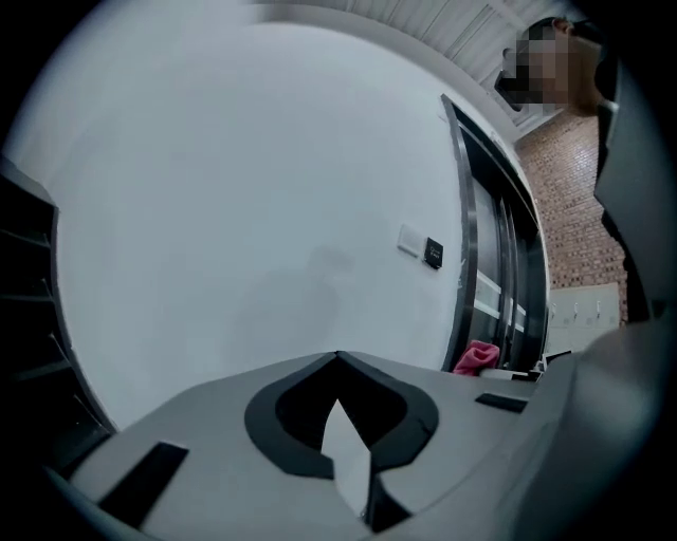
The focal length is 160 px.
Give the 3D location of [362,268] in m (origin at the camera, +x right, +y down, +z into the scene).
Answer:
(0.065, 0.006, 0.412)

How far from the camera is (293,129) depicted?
395 mm

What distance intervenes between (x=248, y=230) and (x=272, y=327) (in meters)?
0.23

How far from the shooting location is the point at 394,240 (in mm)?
453

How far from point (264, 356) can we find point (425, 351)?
0.47m

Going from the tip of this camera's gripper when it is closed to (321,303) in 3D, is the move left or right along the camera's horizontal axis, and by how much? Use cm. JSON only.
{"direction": "left", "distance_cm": 4.7}

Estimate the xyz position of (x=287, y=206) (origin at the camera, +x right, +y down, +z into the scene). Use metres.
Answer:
(-0.124, -0.149, 0.371)

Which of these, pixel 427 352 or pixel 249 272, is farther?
pixel 427 352

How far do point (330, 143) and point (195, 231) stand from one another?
17.97 inches

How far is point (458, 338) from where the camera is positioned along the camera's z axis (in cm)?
43.6

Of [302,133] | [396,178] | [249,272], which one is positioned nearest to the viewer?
[249,272]

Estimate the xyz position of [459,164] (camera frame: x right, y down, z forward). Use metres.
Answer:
(0.644, -0.541, 0.632)

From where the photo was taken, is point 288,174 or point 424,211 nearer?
point 288,174

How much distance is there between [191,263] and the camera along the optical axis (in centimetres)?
29.0

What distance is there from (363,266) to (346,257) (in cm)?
5.2

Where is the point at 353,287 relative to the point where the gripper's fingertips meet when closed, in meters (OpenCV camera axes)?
(0.034, 0.001, 0.289)

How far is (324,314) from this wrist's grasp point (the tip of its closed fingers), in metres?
0.27

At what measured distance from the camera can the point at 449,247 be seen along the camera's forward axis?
526mm

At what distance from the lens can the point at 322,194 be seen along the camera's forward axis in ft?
1.32

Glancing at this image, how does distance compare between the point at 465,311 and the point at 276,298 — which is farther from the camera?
the point at 465,311

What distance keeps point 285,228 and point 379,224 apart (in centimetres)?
25.9

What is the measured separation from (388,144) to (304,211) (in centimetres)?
44.4

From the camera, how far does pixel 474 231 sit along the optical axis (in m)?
0.53

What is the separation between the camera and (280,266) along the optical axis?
0.35 metres

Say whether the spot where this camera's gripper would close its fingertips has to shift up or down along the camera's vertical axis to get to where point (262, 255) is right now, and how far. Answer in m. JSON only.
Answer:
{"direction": "up", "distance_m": 0.079}

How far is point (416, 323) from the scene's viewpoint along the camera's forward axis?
0.44 m

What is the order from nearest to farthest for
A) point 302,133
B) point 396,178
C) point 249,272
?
1. point 249,272
2. point 302,133
3. point 396,178
